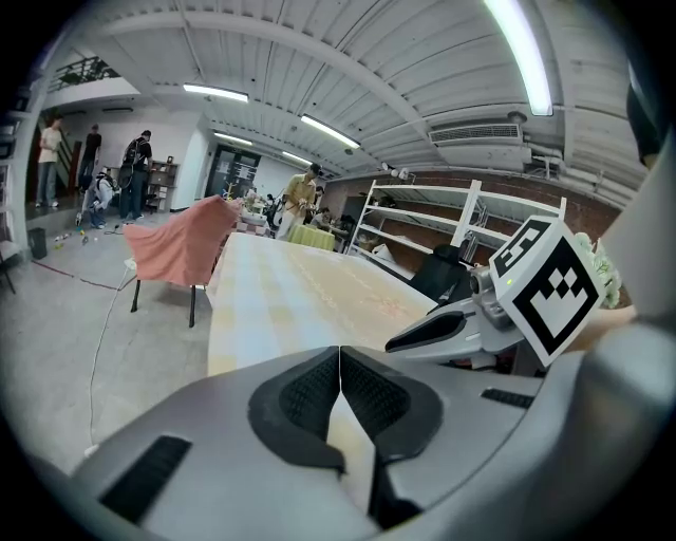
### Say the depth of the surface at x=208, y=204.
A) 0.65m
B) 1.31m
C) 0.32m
A

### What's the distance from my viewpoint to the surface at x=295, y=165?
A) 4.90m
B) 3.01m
A

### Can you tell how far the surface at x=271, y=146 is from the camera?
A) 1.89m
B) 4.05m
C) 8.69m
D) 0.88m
B

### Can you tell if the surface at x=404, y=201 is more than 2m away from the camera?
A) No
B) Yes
B

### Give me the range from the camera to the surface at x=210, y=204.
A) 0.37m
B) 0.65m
B

